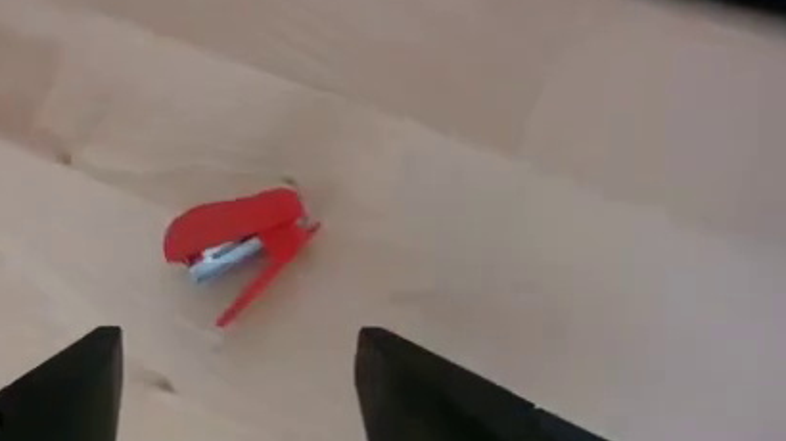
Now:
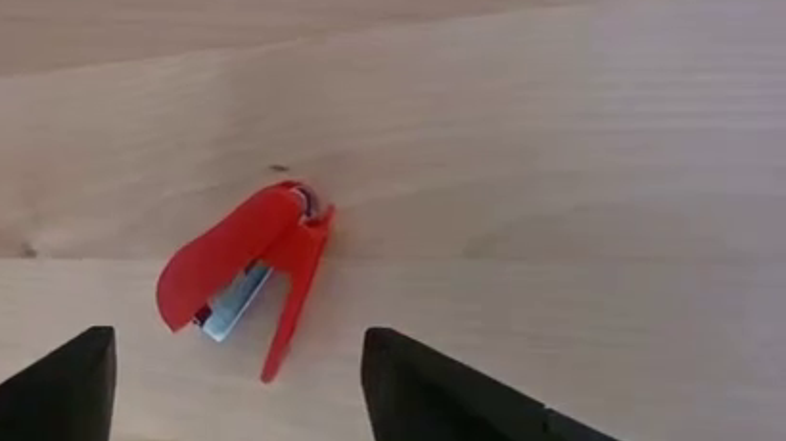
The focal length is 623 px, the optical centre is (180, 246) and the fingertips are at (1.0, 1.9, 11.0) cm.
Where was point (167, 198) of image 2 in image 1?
[198, 166]
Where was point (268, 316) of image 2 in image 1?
[236, 283]
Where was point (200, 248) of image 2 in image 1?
[214, 211]
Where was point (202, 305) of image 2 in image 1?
[196, 252]
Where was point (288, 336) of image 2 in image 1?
[250, 300]
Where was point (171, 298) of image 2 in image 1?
[175, 238]
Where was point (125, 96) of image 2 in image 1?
[200, 78]
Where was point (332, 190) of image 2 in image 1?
[321, 212]
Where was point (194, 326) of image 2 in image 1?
[183, 265]
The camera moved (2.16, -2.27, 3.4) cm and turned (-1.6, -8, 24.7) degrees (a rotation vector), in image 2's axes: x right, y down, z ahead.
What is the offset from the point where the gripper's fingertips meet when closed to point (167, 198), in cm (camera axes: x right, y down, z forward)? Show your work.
Match in image 1: (198, 166)
Lens distortion: small
Without the rotation = (198, 166) rotated by (1.6, 8, -24.7) degrees = (244, 129)
Disparity in x = 244 - 167 = 77 px
Pixels from centre = 244 - 180 = 64 px
Depth = (focal length * move right - pixels from centre * move ahead) / disparity = (623 * 2.16 - 64 * 3.4) / 77 = (1345.68 - 217.6) / 77 = 1128.08 / 77 = 14.7 cm
Right of the camera = (x - centre x) * depth / focal length = (167 - 180) * 14.7 / 623 = -0.3 cm
Down from the camera = (y - centre y) * depth / focal length = (198 - 246) * 14.7 / 623 = -1.1 cm
Offset = (right, down, depth) - fingertips = (-0.3, -1.1, 14.7) - (1.0, 1.9, 11.0) = (-1.3, -3.0, 3.7) cm
Would the fingertips close on that exact spot? no
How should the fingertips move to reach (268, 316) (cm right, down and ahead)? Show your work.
Match in image 1: (236, 283)
Lens distortion: small
Without the rotation = (236, 283) rotated by (1.6, 8, -24.7) degrees = (330, 221)
Disparity in y = 221 - 316 = -95 px
Pixels from centre = 221 - 246 = -25 px
Depth = (focal length * move down - pixels from centre * move ahead) / disparity = (623 * (-2.27) - (-25) * 3.4) / (-95) = (-1414.21 - (-85)) / (-95) = -1329.21 / (-95) = 14.0 cm
Right of the camera = (x - centre x) * depth / focal length = (268 - 180) * 14.0 / 623 = 2.0 cm
Down from the camera = (y - centre y) * depth / focal length = (316 - 246) * 14.0 / 623 = 1.6 cm
Offset = (right, down, depth) - fingertips = (2.0, 1.6, 14.0) - (1.0, 1.9, 11.0) = (1.0, -0.3, 3.0) cm
Would the fingertips close on that exact spot? no
